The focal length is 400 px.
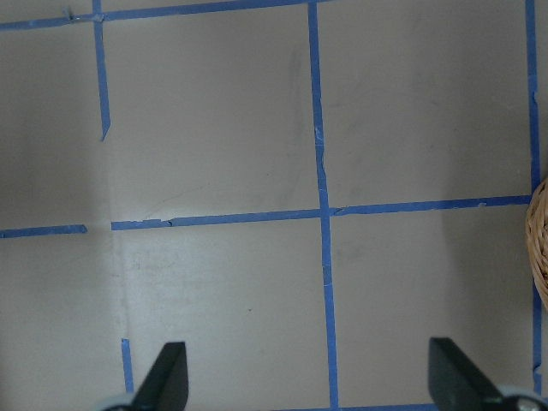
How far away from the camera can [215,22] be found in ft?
1.446

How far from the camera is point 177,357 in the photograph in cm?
13.3

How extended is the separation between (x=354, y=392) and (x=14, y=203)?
46.0 centimetres

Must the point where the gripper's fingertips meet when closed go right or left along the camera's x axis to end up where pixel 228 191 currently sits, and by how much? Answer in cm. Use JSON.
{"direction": "left", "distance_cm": 6.9}

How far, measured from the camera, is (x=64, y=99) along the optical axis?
45.4cm

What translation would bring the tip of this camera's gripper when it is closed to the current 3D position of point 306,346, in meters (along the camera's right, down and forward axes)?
(0.022, 0.109, 0.307)

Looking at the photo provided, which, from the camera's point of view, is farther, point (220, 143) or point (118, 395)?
point (118, 395)

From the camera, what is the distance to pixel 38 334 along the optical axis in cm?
47.8

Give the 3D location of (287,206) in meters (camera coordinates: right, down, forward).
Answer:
(0.009, 0.005, 0.454)

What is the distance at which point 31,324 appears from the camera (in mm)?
477

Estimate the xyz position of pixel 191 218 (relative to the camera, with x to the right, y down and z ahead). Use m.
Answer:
(-0.102, 0.019, 0.459)

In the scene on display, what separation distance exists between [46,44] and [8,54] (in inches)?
1.83

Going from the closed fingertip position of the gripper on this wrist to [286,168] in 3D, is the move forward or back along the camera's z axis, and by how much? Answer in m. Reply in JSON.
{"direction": "forward", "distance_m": 0.291}

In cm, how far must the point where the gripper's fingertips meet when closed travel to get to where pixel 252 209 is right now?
30.4

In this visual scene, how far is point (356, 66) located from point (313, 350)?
33.0cm

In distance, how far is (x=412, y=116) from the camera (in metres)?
0.441

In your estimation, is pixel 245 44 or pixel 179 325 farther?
pixel 179 325

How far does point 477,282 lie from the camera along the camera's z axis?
45.3 centimetres

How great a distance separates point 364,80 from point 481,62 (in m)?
0.129

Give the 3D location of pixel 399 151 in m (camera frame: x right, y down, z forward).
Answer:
(0.135, -0.057, 0.445)

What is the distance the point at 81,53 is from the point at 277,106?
0.231m

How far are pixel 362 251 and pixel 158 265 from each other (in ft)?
0.782

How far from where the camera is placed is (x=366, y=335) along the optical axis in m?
0.463

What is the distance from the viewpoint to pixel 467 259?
451 millimetres
